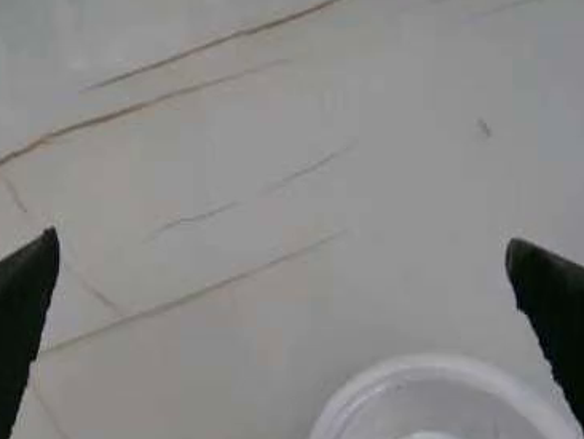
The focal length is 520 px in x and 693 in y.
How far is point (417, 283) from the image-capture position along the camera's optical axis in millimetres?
237

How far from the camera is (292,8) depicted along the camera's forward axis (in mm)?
370

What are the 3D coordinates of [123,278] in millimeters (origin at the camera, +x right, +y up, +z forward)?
(-85, -22, 252)

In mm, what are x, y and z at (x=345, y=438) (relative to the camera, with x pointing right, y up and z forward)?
(20, -62, 199)

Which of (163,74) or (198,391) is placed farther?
(163,74)

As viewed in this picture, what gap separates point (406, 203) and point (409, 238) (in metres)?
0.017

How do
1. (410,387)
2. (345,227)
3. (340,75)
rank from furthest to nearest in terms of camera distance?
1. (340,75)
2. (345,227)
3. (410,387)

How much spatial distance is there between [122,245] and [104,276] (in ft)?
0.056

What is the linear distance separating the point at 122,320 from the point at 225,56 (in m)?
0.165

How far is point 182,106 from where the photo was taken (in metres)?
0.323

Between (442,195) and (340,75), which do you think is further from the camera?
(340,75)

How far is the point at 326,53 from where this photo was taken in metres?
0.337

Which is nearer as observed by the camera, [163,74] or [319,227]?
[319,227]

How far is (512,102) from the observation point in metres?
0.295

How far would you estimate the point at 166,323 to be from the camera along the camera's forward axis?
0.236m

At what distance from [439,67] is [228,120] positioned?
126mm

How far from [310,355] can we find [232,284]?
47 mm

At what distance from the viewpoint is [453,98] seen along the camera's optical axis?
0.989 feet

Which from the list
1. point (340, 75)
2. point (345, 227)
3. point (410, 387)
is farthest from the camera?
point (340, 75)

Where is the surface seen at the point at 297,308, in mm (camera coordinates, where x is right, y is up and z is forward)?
(2, -30, 235)

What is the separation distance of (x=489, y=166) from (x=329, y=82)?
0.100m

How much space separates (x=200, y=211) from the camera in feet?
0.893

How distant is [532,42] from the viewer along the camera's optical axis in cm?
32.1
